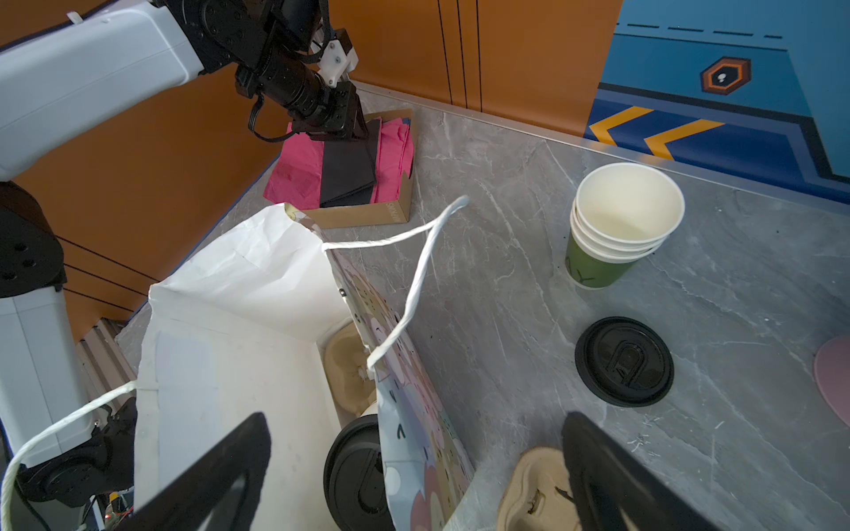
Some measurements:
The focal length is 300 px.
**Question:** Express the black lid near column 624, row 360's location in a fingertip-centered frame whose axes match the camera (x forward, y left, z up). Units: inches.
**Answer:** (8.9, -8.8, -2.0)

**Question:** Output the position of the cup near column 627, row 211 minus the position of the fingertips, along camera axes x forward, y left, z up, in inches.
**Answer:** (8.1, -8.4, 3.8)

